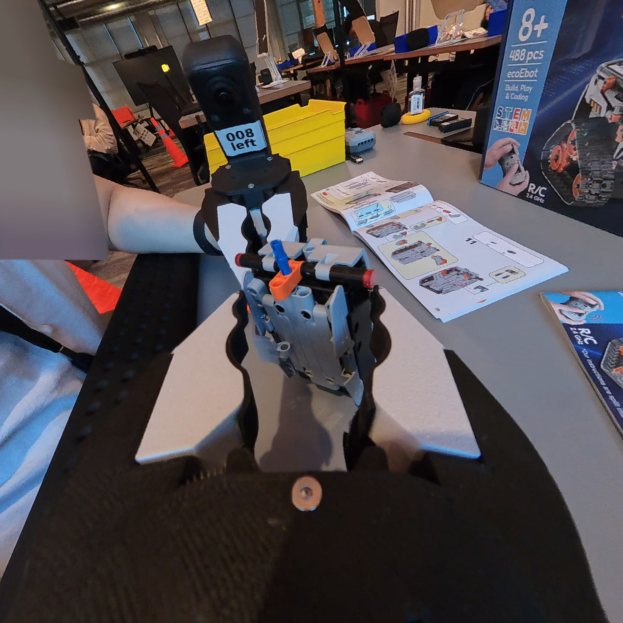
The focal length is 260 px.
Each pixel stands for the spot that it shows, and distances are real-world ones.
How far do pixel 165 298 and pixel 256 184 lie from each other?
175 millimetres

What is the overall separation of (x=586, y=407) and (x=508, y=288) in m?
0.106

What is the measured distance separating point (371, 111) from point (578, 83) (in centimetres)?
382.4

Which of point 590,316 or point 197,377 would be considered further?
point 590,316

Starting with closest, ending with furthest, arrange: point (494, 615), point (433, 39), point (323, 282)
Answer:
point (494, 615) < point (323, 282) < point (433, 39)

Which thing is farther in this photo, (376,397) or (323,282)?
(323,282)

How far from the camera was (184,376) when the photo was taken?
80mm

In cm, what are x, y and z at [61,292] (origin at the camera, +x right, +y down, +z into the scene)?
(-27.0, -2.0, 28.2)

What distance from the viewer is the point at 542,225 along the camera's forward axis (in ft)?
0.915

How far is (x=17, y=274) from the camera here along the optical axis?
0.814ft

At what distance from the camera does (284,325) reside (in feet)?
0.466

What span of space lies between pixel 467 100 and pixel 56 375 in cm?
277.5

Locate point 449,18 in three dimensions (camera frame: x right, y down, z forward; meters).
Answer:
(0.983, -2.092, 1.865)

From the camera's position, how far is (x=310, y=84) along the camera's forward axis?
145.9 cm

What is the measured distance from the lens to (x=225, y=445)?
0.068m

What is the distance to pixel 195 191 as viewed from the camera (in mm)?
665

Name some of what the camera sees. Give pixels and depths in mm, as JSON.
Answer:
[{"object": "blue product box", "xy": [556, 111], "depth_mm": 251}, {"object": "grey brick-built assembly", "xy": [310, 333], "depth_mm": 135}, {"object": "open instruction booklet", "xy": [434, 249], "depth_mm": 287}, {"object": "blue pin", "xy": [281, 258], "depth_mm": 114}, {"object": "black axle", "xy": [303, 268], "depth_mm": 122}, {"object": "bench", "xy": [471, 354], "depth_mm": 194}]

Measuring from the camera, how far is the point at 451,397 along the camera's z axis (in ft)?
0.241
